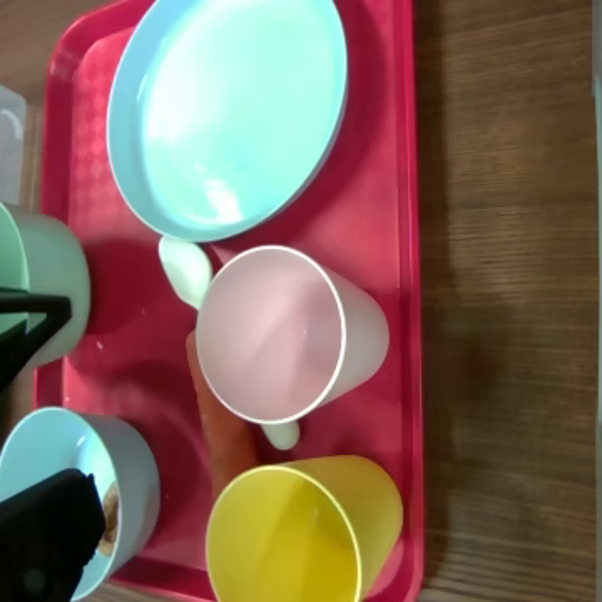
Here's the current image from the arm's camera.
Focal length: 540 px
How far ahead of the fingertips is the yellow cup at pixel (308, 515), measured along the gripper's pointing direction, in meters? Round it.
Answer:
Approx. 0.15 metres
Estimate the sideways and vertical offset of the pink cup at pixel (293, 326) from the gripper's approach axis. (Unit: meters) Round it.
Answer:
Left 0.03 metres; down 0.07 metres
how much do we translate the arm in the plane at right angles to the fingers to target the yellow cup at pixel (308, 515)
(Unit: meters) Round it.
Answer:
Left 0.02 metres; down 0.16 metres
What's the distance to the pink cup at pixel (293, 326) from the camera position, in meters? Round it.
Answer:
Approx. 0.30 metres
